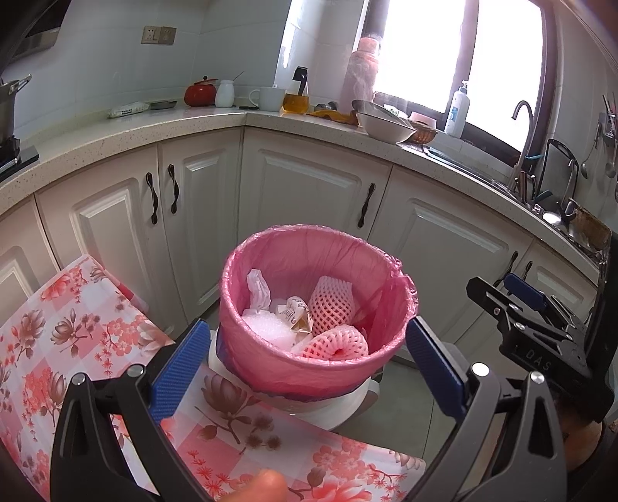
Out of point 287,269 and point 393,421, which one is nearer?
point 287,269

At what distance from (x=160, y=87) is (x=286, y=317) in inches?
43.23

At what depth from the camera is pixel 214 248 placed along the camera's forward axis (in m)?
0.766

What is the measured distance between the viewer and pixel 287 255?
1.245 ft

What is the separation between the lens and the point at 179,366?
0.077 metres

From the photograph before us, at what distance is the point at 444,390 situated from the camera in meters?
0.069

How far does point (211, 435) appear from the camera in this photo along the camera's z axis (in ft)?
0.556

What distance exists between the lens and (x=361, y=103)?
24.28 inches

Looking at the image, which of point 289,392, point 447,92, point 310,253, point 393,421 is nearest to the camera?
point 289,392

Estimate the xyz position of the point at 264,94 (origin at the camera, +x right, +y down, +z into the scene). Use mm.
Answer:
(-144, -534, 655)

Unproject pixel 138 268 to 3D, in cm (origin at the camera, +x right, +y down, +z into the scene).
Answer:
(-41.7, 3.4, 48.1)

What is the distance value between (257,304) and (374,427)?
0.750 m

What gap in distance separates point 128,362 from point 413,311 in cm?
34.4

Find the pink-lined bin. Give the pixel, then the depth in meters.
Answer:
[270, 370], 0.212 meters

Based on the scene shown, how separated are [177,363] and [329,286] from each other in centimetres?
31.7

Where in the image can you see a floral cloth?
(69, 340)

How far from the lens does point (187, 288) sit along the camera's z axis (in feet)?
2.303

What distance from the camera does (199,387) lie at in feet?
0.682

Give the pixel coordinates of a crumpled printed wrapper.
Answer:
(295,318)

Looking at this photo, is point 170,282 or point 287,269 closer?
point 287,269
